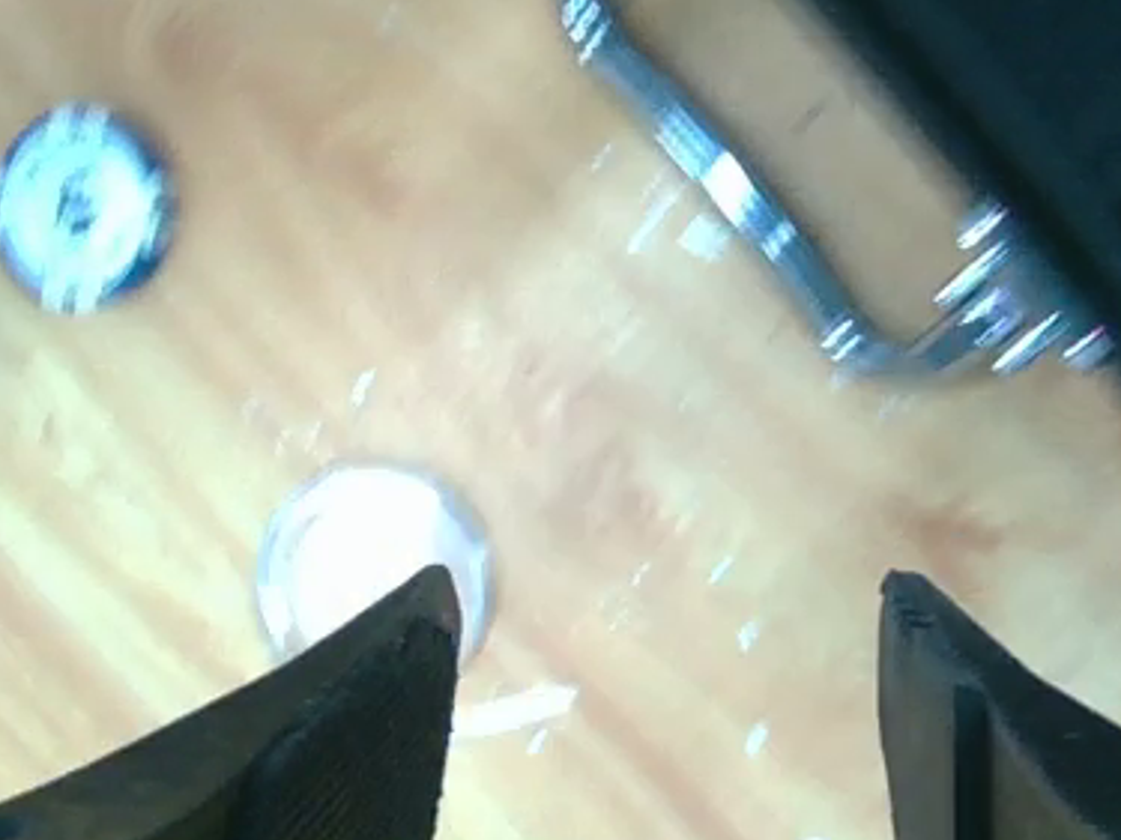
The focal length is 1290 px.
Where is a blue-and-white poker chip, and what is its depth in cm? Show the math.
Location: (88, 174)
Edge pixels: (15, 144), (148, 277)
Apparent size = √((148 − 15)² + (277 − 144)²) = 188 px
Physical size ≈ 4.2 cm
Depth = focal length × physical size ÷ apparent size = 1290 × 4.2 ÷ 188 = 28.8 cm
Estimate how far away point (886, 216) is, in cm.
24.9
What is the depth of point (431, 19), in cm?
26.3
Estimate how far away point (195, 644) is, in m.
0.280
